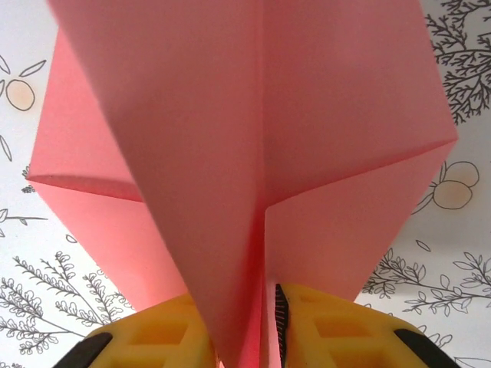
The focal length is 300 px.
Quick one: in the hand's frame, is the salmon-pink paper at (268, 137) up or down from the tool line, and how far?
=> 1.9 in up
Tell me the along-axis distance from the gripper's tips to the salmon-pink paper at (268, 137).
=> 0.4 in
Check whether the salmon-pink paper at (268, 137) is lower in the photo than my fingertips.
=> no
